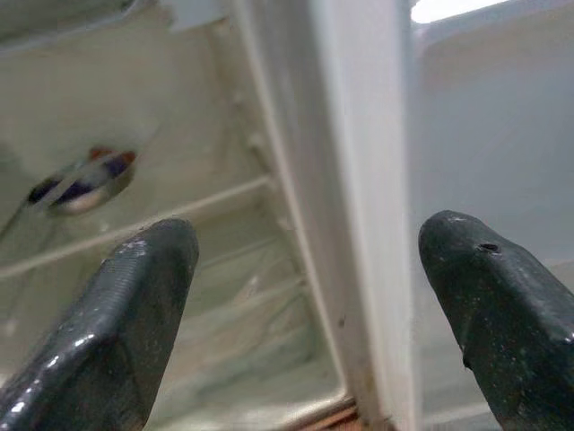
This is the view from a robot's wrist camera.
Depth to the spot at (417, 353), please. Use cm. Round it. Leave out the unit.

36

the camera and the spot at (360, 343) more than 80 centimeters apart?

no

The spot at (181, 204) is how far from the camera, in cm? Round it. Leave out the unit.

47

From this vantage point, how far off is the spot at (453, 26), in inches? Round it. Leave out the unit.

7

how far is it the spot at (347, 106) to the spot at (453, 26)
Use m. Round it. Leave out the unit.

0.07

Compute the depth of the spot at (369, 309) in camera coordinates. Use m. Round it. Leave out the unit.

0.39

